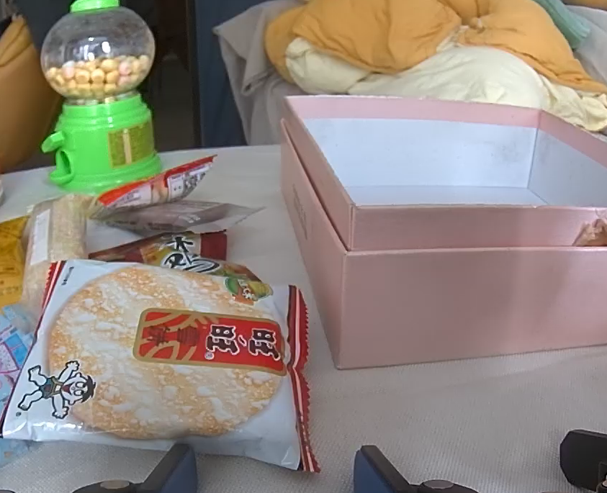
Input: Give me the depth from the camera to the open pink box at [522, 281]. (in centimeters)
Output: It's 19.9cm away.
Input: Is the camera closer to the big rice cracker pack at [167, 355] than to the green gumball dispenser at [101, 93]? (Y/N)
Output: Y
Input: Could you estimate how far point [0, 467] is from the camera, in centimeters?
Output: 15.0cm, roughly.
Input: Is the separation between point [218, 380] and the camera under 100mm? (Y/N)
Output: N
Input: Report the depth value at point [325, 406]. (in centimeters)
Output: Its depth is about 18.6cm.
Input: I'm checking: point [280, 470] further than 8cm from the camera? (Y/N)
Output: Y
